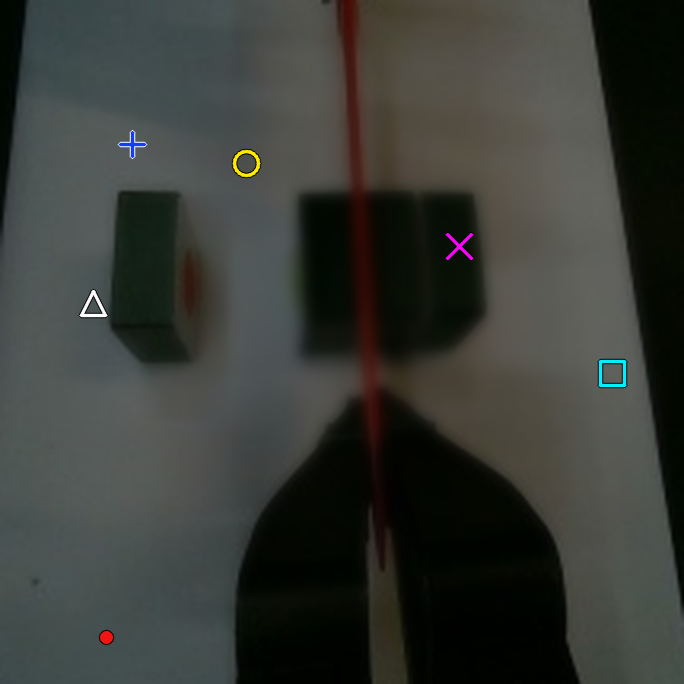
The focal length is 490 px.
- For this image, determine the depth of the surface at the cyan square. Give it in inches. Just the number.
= 7.7
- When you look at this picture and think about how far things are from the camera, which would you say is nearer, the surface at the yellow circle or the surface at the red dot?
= surface at the red dot
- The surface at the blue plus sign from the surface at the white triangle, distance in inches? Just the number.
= 2.0
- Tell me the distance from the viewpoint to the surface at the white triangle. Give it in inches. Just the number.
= 7.3
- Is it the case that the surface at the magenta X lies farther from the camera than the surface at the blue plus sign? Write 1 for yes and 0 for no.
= 0
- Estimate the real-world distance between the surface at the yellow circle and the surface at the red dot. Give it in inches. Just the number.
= 5.4
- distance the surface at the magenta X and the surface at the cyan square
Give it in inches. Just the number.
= 3.4
